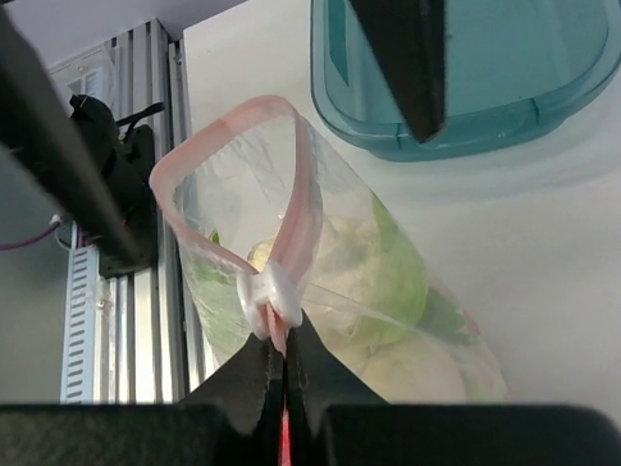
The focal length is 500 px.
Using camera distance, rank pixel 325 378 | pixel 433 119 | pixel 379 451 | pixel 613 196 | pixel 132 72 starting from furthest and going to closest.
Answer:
pixel 132 72
pixel 613 196
pixel 433 119
pixel 325 378
pixel 379 451

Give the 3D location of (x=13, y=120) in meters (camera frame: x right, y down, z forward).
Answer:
(-0.058, -0.022, 0.096)

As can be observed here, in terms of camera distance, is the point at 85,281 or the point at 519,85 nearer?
the point at 519,85

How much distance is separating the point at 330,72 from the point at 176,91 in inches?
10.76

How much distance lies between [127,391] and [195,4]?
548 mm

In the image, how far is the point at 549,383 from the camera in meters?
0.367

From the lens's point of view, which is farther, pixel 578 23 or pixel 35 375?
pixel 35 375

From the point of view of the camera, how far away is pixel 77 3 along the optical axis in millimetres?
693

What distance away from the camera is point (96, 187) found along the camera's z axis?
11.3cm

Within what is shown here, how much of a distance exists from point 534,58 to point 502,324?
0.884ft

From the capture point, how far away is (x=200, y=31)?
0.690 metres

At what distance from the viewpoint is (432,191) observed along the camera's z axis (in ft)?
1.535

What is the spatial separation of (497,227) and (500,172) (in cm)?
5.5

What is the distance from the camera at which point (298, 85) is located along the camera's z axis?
0.584 meters

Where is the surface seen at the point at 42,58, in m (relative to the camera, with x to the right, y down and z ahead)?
(-0.407, -0.266, 0.751)

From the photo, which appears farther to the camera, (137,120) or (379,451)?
(137,120)

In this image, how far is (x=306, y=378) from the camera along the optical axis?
0.293ft

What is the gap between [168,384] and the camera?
0.462 m

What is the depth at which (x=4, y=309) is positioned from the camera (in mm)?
574

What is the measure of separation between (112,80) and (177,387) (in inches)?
18.25

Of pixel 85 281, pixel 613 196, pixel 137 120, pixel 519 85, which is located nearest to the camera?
pixel 613 196

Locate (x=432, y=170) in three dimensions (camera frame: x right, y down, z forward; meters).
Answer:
(0.114, -0.058, 0.477)

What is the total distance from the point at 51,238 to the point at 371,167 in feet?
1.305
